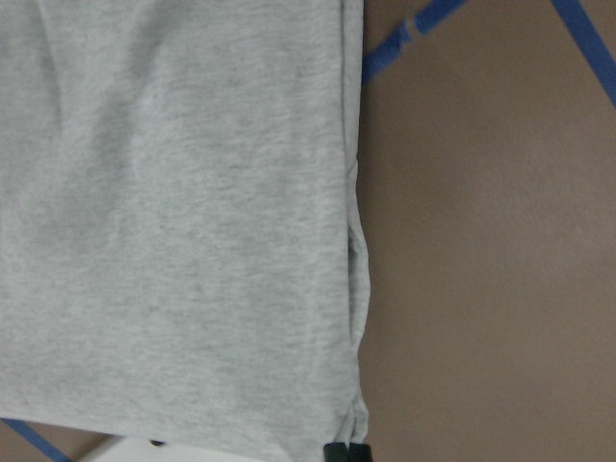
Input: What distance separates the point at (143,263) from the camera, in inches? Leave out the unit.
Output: 8.8
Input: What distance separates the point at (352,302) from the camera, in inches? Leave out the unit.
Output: 8.2
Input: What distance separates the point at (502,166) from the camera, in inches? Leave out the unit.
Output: 8.5
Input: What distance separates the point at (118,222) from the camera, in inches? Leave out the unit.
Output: 8.9
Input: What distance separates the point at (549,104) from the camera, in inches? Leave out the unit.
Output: 8.1
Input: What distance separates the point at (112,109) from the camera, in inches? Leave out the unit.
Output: 8.4
